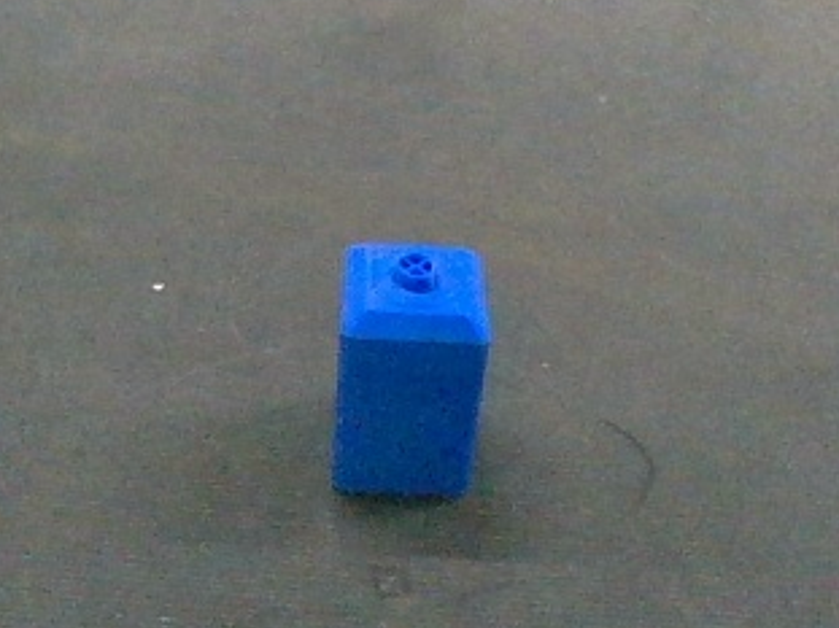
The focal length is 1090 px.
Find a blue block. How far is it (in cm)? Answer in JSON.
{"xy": [416, 319], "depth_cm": 32.3}
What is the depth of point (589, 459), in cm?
37.0
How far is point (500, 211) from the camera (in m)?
0.502
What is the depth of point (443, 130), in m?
0.565
